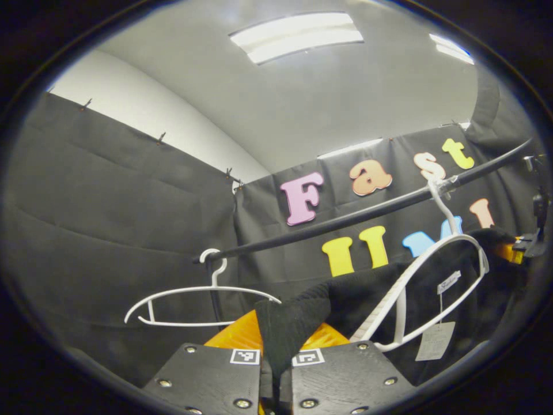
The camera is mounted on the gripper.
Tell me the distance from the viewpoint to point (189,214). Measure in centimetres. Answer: 89.0 cm
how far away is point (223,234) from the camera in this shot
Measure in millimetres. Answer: 1038 mm
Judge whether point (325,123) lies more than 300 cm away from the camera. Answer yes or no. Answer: No
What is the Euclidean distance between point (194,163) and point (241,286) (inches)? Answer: 36.6 in
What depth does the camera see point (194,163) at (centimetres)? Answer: 112.5 cm
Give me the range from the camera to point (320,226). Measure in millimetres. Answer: 261 mm
